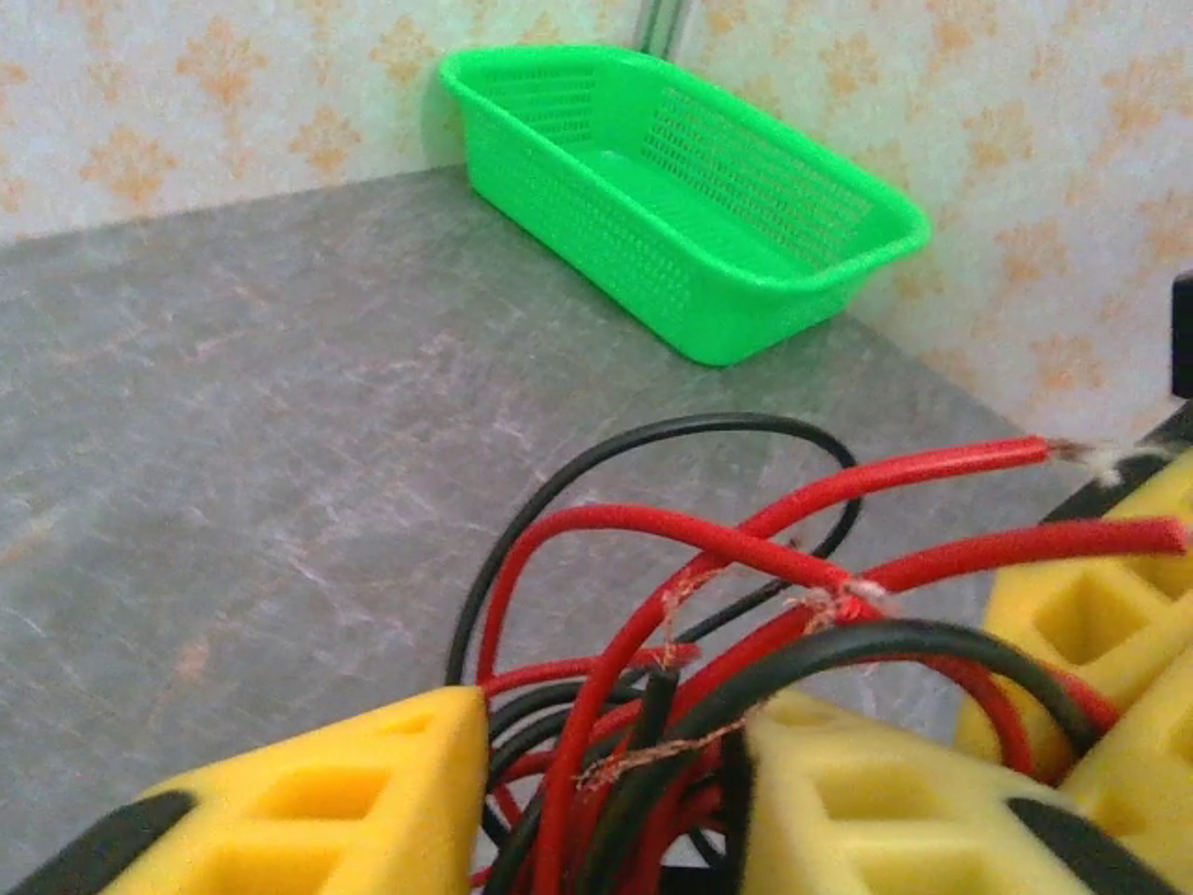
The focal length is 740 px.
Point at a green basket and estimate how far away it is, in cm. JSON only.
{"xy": [731, 232], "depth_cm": 68.4}
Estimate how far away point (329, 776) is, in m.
0.073
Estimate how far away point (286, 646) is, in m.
0.318
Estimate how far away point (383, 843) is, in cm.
6.1
